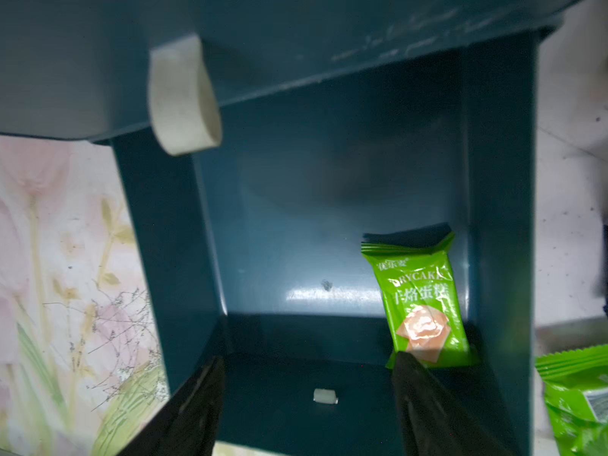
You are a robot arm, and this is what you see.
What's the depth to pixel (575, 206)? Use metres. Leave out the unit. 0.132
Work out how far pixel (324, 331) is from the camera's viewpoint. Use metres. Leave out the unit. 0.185
At what distance from the camera does pixel (426, 296) appear? Use metres. Leave out the unit. 0.143
In this photo, does pixel (390, 304) lie less than 0.36 m from the point the shot was taken from? Yes
What's farther from the viewpoint: pixel (484, 300) or pixel (27, 331)? pixel (27, 331)
